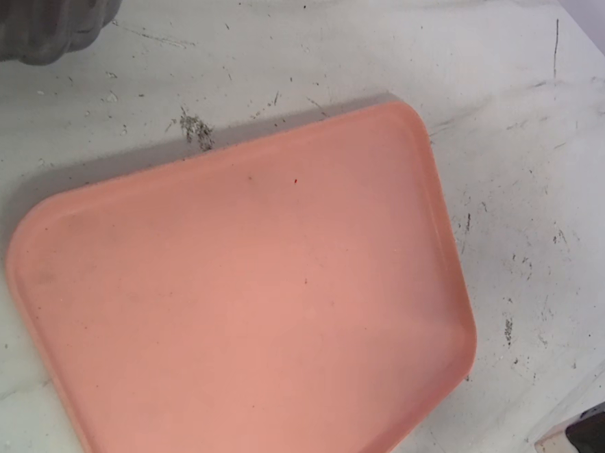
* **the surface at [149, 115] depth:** 0.260 m
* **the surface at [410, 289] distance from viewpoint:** 0.365 m
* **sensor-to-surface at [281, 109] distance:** 0.314 m
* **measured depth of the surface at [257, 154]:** 0.293 m
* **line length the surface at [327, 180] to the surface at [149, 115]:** 0.121 m
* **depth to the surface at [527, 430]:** 0.458 m
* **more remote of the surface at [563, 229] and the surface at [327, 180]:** the surface at [563, 229]
